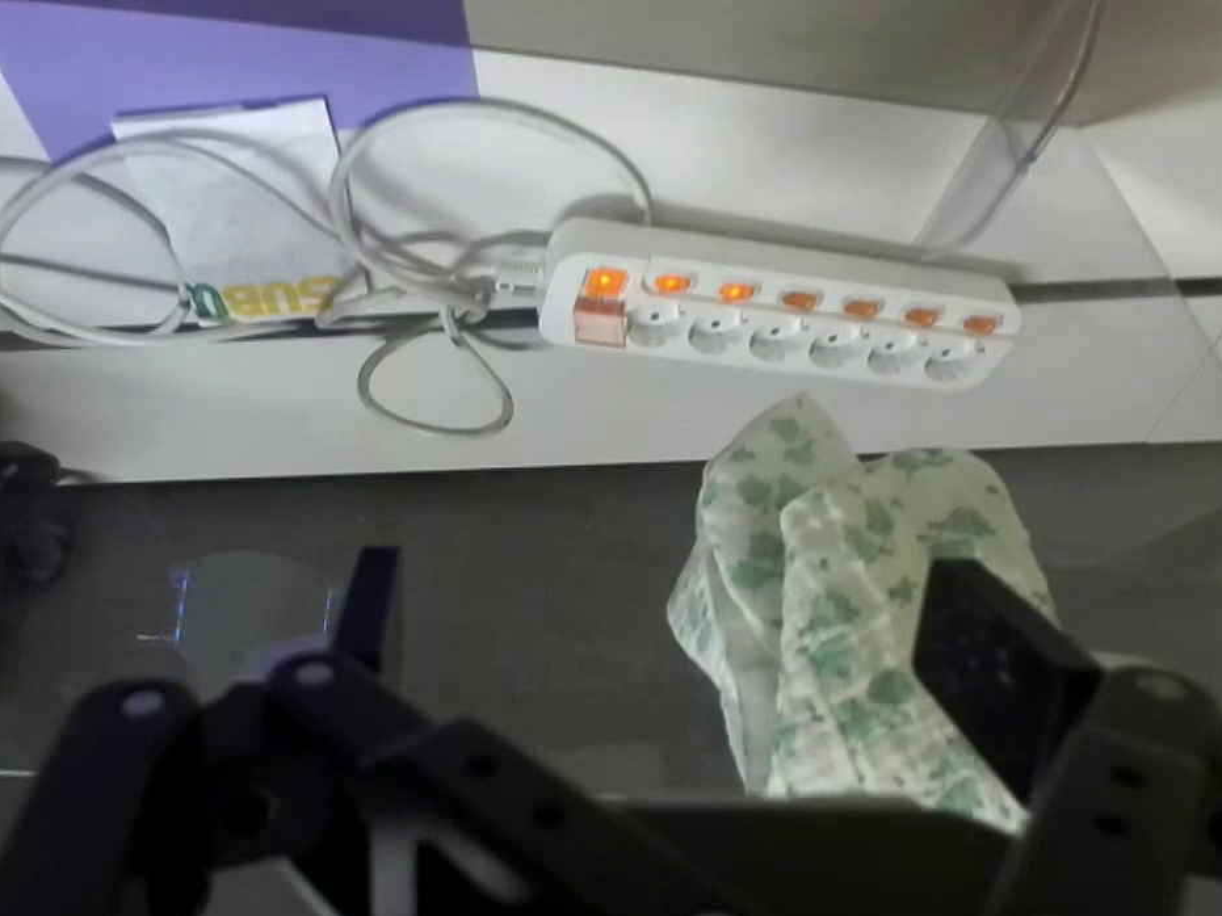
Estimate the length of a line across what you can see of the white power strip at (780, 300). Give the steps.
Physical span ≈ 8.4 cm
Edges: (772, 370), (788, 246)
Apparent span = √((788 - 772)² + (370 - 246)²) = 125 px
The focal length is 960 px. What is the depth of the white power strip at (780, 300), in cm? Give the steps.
Distance = focal length × physical span / apparent span = 960 × 8.4 / 125 = 64.5 cm
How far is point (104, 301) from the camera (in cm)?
65.5
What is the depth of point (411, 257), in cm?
63.0
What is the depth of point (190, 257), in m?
0.62
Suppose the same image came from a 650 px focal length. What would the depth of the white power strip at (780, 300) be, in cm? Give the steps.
Distance = focal length × physical span / apparent span = 650 × 8.4 / 125 = 43.7 cm
